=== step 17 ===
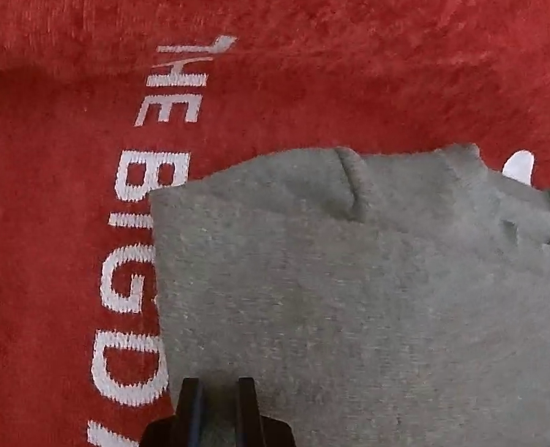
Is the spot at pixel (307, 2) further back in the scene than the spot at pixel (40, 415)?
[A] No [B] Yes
[B] Yes
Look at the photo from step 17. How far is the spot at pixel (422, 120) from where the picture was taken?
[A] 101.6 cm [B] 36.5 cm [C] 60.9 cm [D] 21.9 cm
[D] 21.9 cm
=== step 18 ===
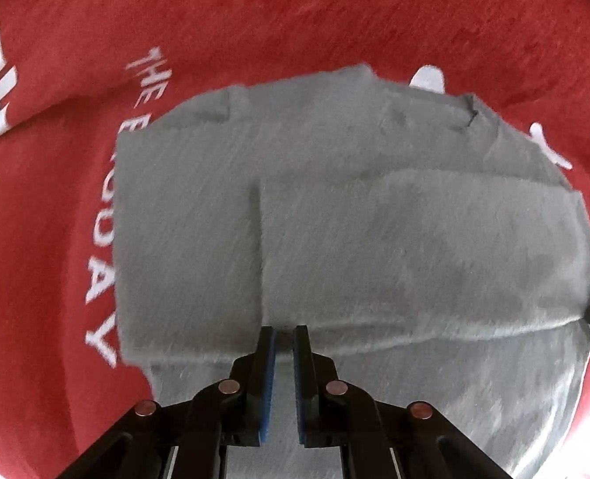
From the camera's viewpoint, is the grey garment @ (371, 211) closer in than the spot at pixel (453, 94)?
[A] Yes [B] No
[A] Yes
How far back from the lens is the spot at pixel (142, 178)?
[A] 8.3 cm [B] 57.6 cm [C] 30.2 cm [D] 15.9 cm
[D] 15.9 cm
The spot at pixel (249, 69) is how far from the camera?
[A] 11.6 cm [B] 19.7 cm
[B] 19.7 cm
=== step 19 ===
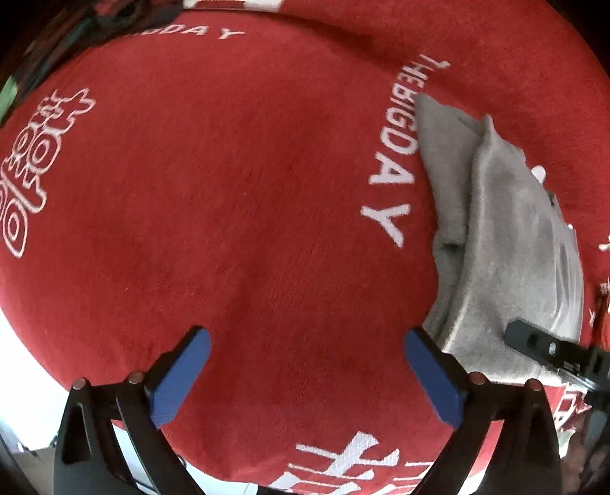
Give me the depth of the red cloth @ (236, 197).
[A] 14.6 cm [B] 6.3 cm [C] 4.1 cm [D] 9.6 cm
[A] 14.6 cm
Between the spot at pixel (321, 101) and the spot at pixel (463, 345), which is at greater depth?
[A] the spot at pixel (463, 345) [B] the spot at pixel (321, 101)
[B] the spot at pixel (321, 101)
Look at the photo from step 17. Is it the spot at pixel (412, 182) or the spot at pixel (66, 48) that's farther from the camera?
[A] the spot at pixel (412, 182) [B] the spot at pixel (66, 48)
[A] the spot at pixel (412, 182)
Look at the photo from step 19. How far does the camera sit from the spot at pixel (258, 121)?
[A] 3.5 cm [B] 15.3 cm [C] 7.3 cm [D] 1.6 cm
[B] 15.3 cm
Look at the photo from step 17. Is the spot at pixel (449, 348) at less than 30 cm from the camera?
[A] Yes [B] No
[A] Yes
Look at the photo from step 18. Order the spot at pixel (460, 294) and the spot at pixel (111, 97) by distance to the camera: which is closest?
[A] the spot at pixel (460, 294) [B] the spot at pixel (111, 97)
[A] the spot at pixel (460, 294)
